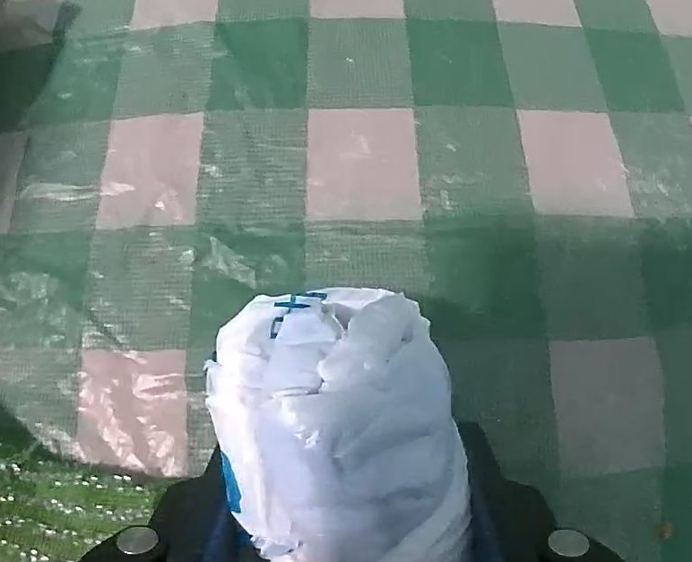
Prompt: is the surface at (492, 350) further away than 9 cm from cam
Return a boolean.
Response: true

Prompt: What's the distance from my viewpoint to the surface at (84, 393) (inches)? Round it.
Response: approximately 5 in

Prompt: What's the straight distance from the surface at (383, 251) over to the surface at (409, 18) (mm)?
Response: approximately 77 mm

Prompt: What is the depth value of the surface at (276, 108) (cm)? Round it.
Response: approximately 15 cm

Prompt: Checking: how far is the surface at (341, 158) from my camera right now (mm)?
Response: approximately 146 mm

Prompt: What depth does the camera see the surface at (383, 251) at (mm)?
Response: approximately 138 mm

